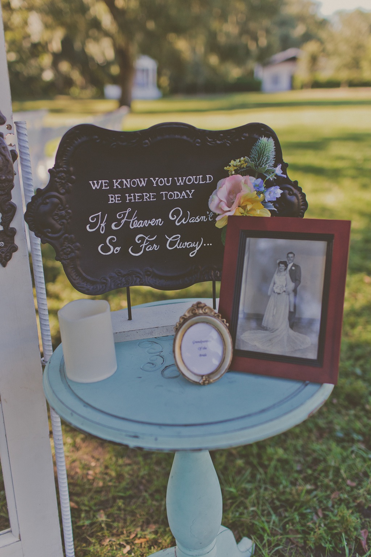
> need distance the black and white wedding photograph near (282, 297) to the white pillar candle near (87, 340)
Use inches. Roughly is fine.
15 inches.
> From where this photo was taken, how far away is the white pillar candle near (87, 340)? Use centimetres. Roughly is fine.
116 centimetres.
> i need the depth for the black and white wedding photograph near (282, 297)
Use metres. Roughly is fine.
1.22 metres.
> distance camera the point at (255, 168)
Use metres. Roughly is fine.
1.28 metres.
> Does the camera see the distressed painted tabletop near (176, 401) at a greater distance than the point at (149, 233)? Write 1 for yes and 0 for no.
0
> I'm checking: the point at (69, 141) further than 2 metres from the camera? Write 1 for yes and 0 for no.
0
